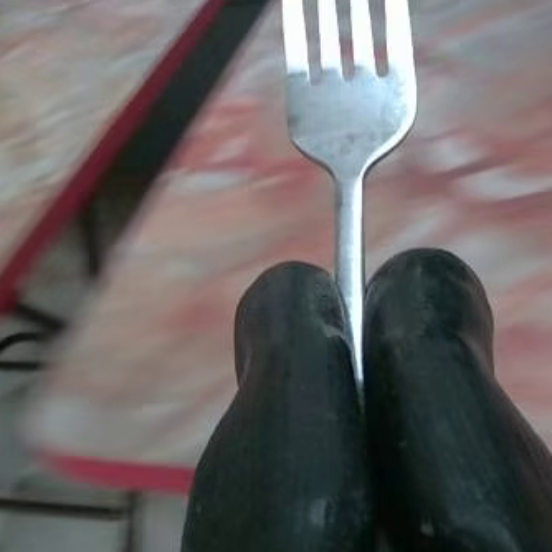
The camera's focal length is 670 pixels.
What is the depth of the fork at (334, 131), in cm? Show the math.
Actual size ≈ 2.1 cm
Edge pixels: (290, 134), (409, 128)
Apparent size = √((409 - 290)² + (134 - 128)²) = 119 px
Distance = focal length · actual size / apparent size = 670 · 2.1 / 119 = 11.8 cm
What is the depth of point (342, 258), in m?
0.106
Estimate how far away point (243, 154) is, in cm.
32.3
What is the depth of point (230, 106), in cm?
36.3
